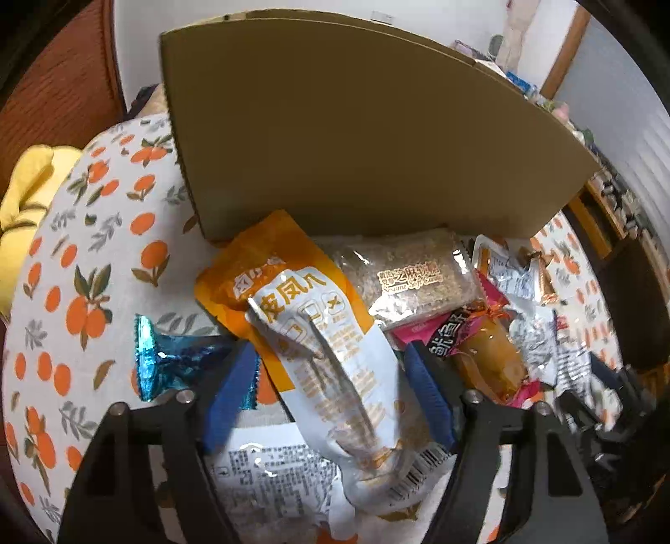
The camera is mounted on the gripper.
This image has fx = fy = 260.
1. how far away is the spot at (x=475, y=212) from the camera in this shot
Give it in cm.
It's 16.3 cm away.
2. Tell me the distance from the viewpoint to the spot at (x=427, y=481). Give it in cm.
8.2 cm.
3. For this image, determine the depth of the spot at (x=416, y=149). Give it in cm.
It's roughly 10.7 cm from the lens.
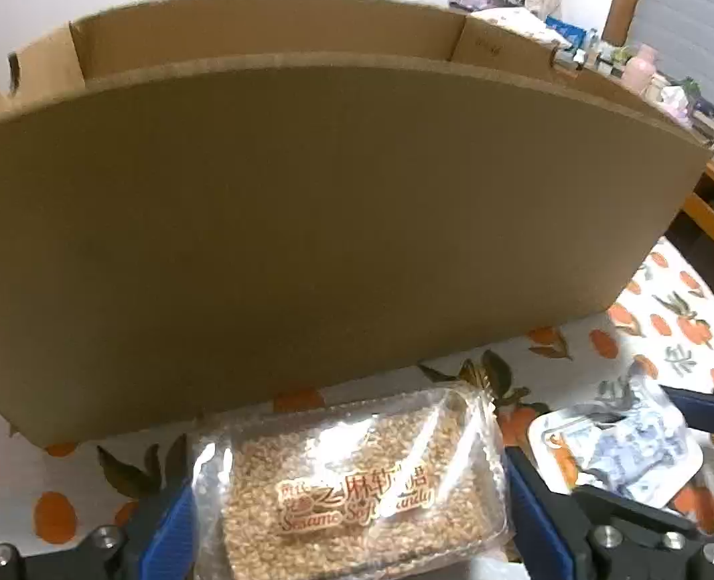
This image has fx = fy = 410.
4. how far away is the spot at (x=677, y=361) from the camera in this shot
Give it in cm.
It's 20.3 cm away.
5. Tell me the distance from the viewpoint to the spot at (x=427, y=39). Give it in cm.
29.2 cm.
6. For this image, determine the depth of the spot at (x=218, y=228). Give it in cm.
It's roughly 8.6 cm from the lens.
